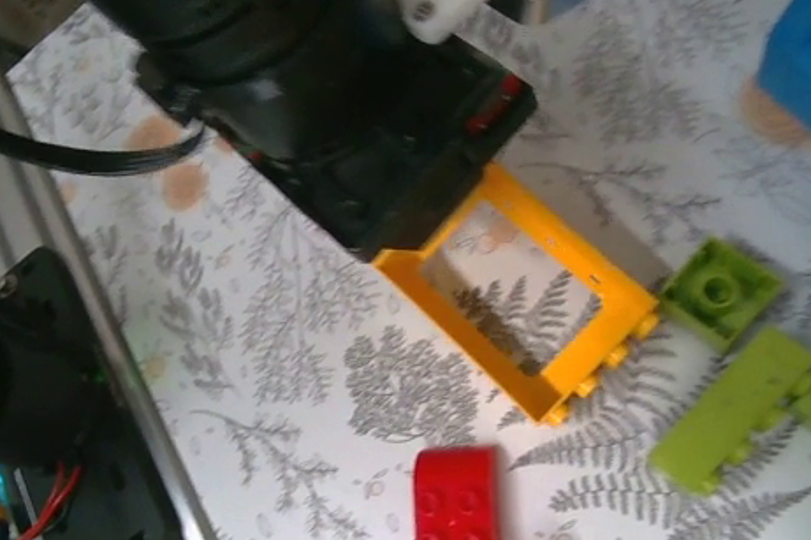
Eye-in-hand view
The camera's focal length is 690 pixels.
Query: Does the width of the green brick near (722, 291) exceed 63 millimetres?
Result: No.
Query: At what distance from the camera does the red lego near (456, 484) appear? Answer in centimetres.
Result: 27.8 centimetres.
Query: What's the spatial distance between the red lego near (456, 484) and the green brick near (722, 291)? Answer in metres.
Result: 0.128 metres.
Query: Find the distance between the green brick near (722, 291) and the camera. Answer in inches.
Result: 10.3 inches.
